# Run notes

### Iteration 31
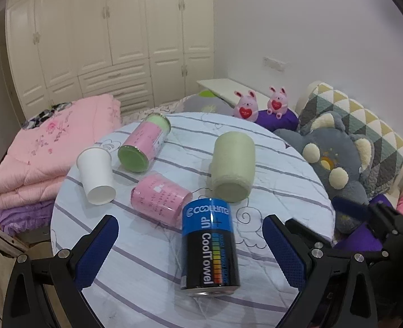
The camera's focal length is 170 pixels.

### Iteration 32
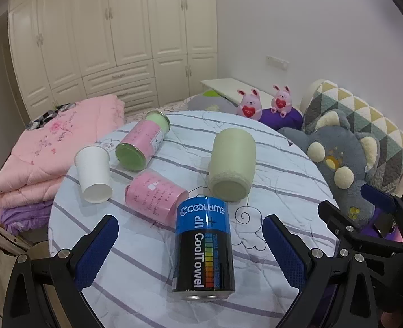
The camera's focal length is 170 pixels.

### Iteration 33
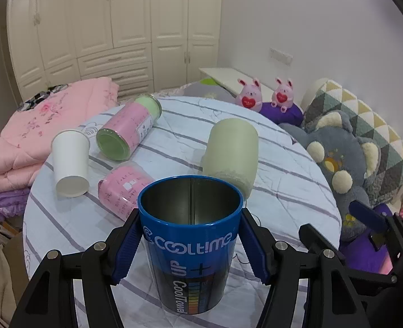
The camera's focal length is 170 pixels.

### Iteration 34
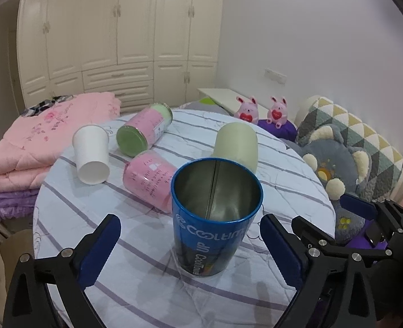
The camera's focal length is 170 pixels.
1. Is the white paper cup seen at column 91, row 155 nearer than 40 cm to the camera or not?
yes
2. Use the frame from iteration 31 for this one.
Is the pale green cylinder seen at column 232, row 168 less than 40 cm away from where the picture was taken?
yes
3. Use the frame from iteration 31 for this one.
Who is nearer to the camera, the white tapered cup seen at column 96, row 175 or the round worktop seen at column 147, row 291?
round worktop
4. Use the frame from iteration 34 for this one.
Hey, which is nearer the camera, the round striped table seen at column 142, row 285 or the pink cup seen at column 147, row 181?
round striped table
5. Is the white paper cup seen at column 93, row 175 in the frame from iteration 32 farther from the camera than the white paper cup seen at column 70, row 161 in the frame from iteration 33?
yes
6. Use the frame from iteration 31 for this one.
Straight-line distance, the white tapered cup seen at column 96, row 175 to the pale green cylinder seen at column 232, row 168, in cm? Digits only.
21.4
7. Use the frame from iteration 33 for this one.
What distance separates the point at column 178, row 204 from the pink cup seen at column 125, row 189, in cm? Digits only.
6.7
